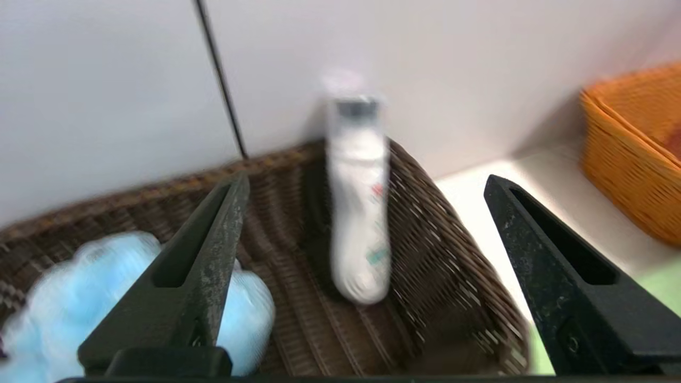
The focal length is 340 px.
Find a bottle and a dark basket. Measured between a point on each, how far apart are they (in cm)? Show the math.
Bottle: at (358, 152), depth: about 22.8 cm
Dark basket: at (445, 326), depth: about 22.9 cm
Offset in the image plane: about 13.0 cm
Depth offset = 22.9 - 22.8 = 0.1 cm
Straight-line distance = sqrt(offset in the image plane^2 + depth offset^2) = sqrt(13.0^2 + 0.1^2) = 13.0 cm
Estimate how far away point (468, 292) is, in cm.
20.4
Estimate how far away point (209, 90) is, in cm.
20.1
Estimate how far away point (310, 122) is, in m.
0.250
